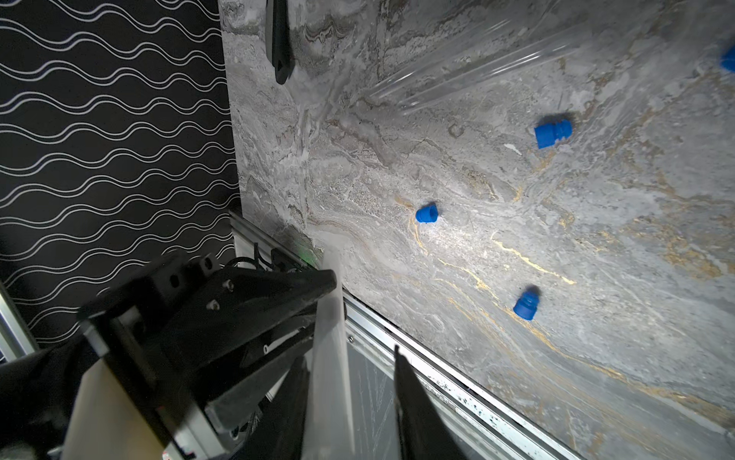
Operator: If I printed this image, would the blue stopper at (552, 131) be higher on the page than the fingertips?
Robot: yes
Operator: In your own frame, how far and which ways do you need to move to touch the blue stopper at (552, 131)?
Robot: right by 13.9 cm; up by 6.2 cm; forward by 13.1 cm
